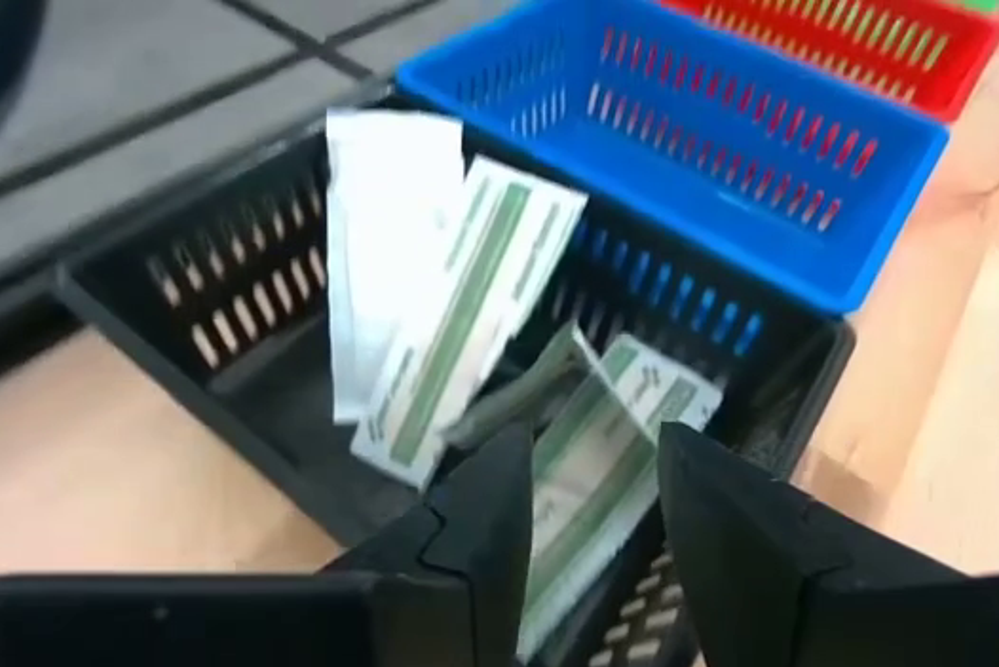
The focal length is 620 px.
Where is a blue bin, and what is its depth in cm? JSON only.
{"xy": [756, 154], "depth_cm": 24.5}
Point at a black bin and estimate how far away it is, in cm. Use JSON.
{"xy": [194, 285], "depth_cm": 16.2}
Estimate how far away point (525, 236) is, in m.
0.170
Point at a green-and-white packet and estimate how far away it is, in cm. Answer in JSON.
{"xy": [521, 211], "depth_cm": 17.2}
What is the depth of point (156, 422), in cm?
17.1
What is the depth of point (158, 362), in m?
0.121
